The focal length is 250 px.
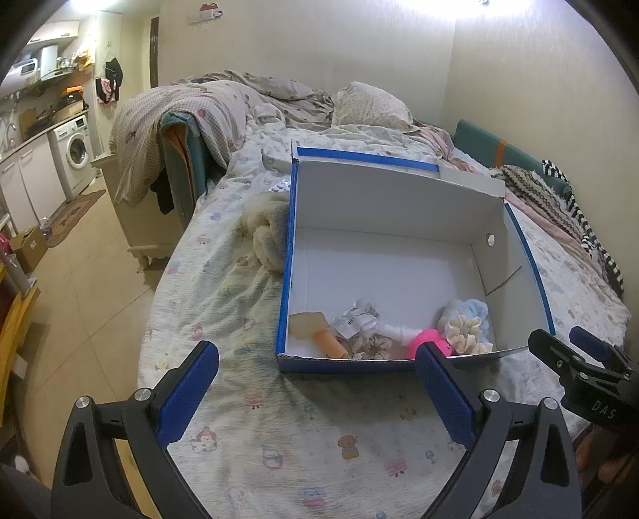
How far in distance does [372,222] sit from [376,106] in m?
1.020

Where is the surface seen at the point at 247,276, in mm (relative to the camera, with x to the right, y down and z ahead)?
(-104, 7, 358)

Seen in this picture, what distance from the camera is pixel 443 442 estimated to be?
0.205 meters

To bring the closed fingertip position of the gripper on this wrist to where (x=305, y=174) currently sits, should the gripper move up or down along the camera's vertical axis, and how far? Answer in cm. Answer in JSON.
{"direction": "up", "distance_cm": 15.7}

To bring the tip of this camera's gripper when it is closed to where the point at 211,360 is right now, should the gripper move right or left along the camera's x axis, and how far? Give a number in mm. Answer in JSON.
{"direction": "left", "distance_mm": 48}

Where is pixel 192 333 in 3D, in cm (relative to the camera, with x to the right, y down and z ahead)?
(-15.9, 7.9, 28.0)

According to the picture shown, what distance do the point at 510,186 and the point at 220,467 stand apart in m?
1.405

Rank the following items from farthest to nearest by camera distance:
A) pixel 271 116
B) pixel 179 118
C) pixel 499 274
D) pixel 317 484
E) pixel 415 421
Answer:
pixel 271 116
pixel 179 118
pixel 499 274
pixel 415 421
pixel 317 484

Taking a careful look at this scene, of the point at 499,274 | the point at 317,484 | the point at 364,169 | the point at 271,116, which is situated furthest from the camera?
the point at 271,116

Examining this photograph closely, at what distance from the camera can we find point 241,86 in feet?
2.899

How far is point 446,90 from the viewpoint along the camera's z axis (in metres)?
1.340

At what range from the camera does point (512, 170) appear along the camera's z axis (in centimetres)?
86.3

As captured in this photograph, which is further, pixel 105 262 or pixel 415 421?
pixel 105 262

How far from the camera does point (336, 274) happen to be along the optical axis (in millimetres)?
345

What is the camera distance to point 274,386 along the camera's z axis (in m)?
0.246

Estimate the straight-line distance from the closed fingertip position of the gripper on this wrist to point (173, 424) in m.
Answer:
0.086

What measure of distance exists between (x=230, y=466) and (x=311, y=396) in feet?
0.391

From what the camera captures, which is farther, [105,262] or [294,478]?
[105,262]

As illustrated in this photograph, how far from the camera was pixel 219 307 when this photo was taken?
12.33 inches

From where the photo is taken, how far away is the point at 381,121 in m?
1.015

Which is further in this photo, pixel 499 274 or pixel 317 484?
pixel 499 274

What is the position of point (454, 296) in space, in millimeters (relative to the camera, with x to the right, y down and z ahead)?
(216, 38, 342)

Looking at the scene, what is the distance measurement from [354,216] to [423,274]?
0.453 ft

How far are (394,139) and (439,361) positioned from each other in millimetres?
1143

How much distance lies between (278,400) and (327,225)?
0.852 ft

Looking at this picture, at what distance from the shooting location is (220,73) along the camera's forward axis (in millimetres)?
1060

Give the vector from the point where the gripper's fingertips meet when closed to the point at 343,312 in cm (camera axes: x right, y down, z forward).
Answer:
(3.4, 1.8, 18.5)
